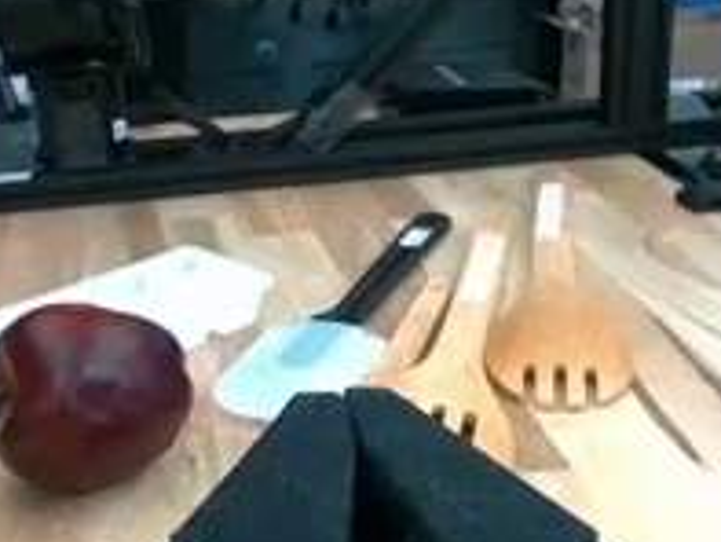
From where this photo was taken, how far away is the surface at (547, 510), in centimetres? 8.1
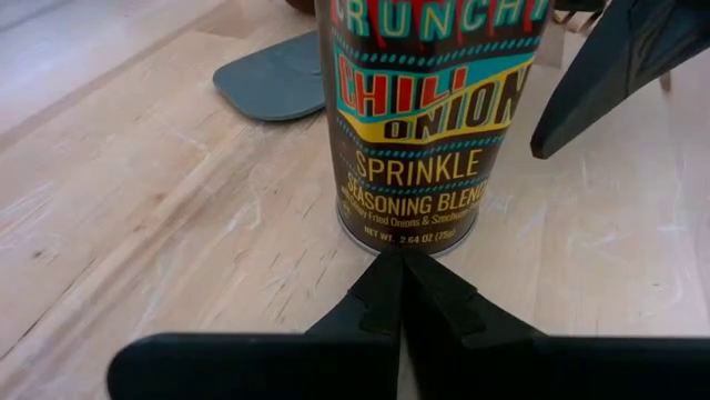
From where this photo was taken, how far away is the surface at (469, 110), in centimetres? 7.6
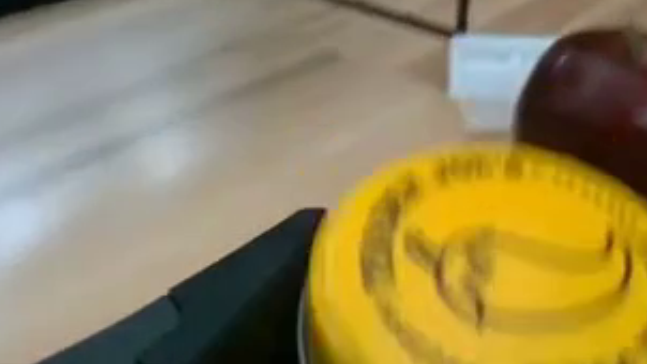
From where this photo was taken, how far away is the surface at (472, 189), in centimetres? 8.8
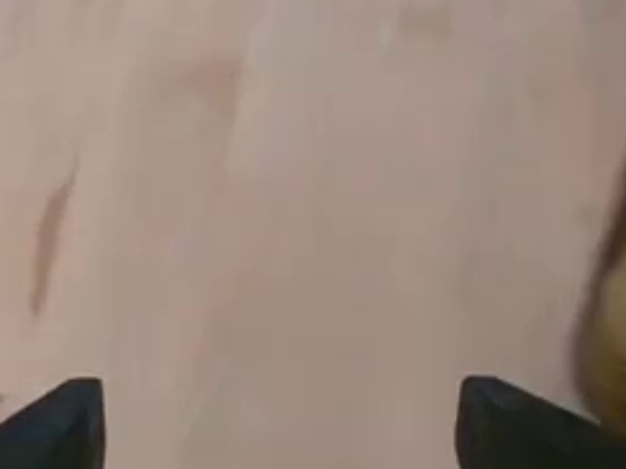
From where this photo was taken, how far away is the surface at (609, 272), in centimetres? 15.3
